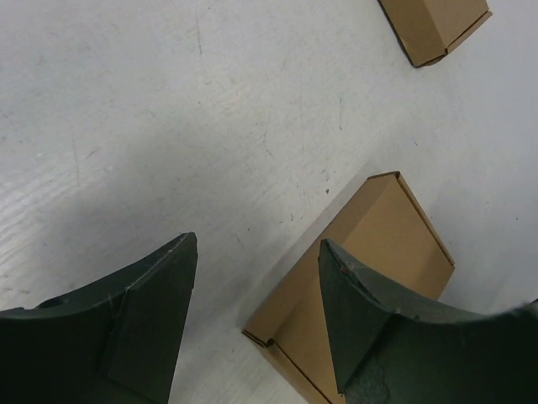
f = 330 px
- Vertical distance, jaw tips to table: 3 cm
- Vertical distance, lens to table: 16 cm
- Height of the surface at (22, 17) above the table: 0 cm
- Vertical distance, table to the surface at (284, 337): 3 cm
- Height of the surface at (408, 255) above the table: 3 cm
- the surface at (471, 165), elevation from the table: 0 cm
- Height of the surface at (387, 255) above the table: 3 cm
